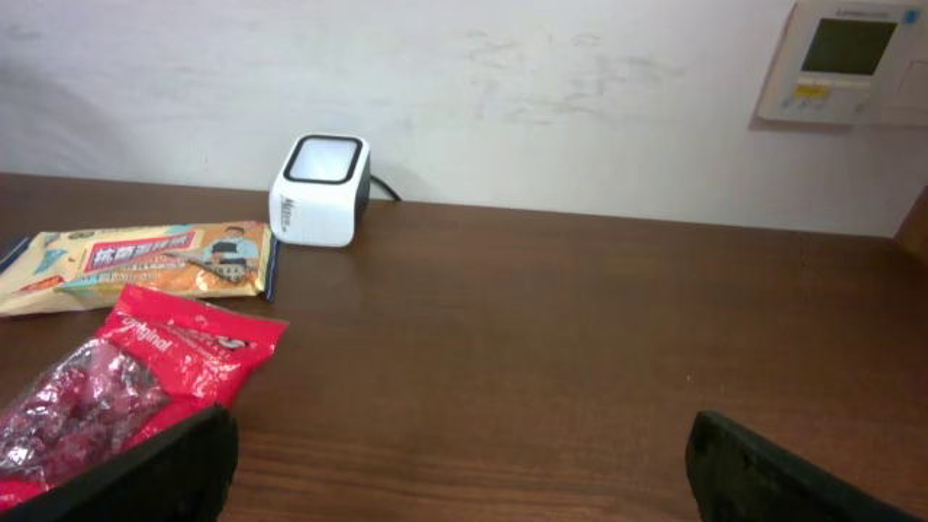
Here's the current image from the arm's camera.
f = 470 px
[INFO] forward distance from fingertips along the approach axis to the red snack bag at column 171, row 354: 0.16 m
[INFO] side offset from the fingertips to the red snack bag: Left by 0.18 m
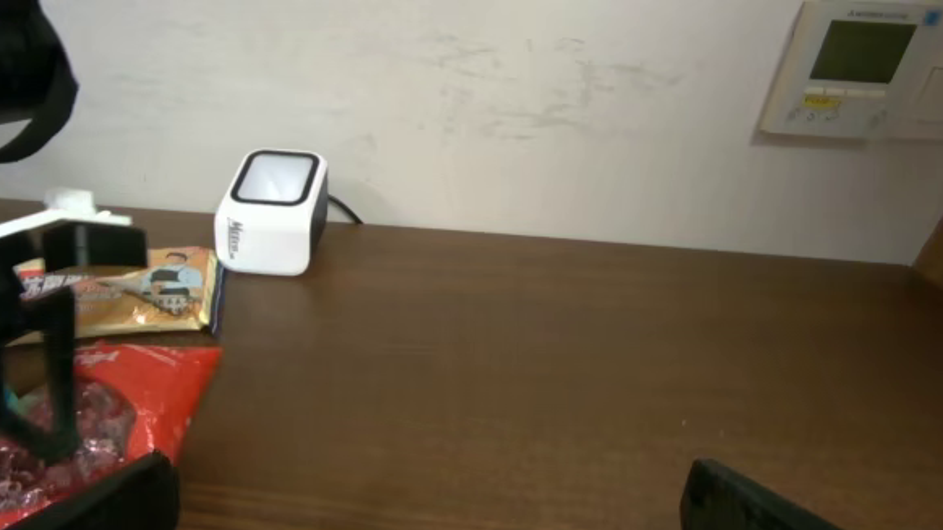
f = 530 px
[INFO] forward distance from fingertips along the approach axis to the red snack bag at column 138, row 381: 0.16 m
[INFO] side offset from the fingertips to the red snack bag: Left by 0.16 m
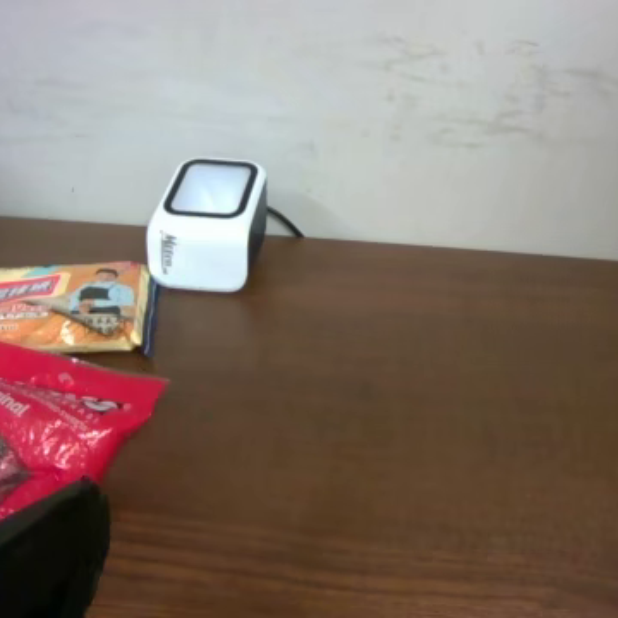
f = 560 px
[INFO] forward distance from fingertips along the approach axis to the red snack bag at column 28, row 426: 0.16 m
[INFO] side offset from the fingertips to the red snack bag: Left by 0.18 m
